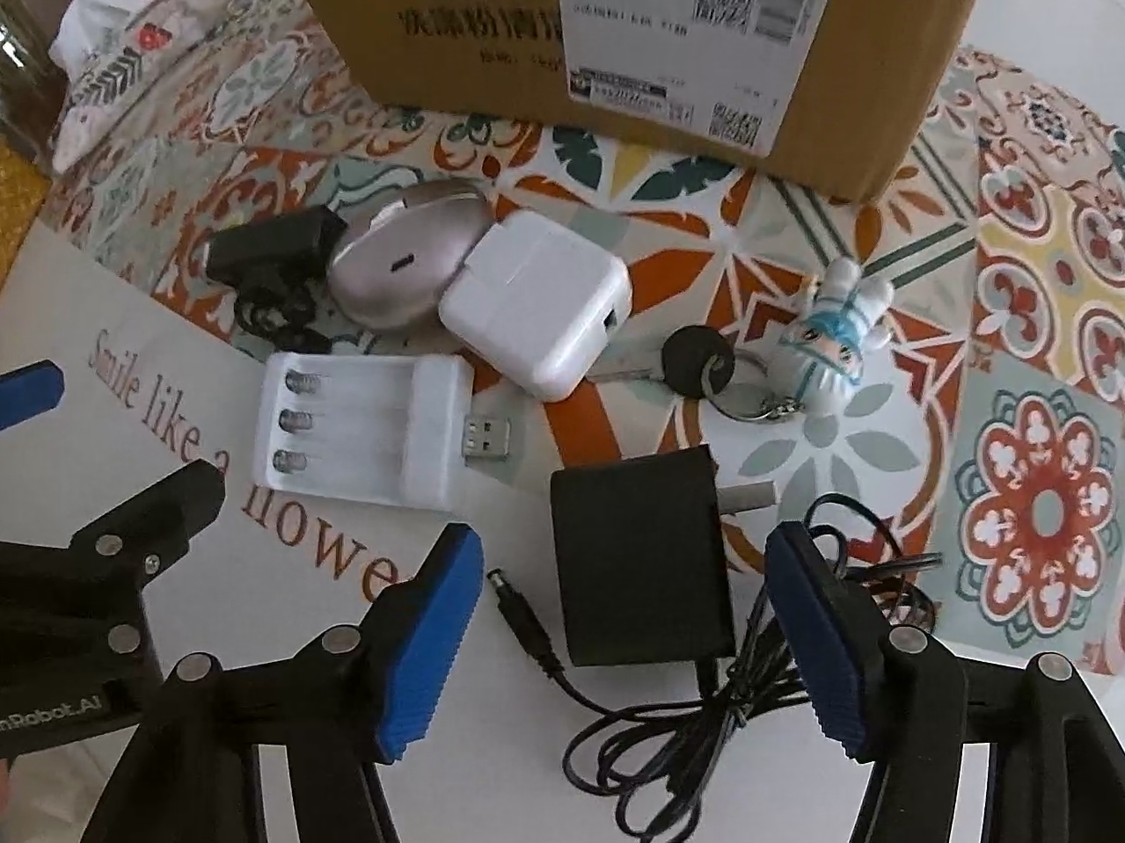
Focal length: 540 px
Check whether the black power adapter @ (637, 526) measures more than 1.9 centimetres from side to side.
yes
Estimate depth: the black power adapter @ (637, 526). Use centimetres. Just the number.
13
